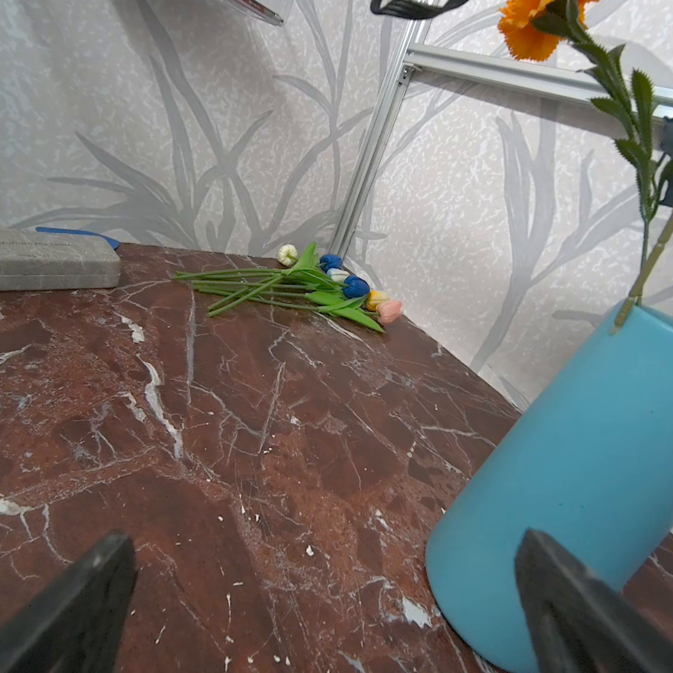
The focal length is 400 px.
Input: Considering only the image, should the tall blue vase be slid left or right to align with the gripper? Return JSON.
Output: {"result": "left"}
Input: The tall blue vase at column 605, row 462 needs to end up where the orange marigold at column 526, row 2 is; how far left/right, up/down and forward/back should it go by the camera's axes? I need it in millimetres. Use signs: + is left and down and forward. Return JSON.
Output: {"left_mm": 7, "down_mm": -265, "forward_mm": 64}
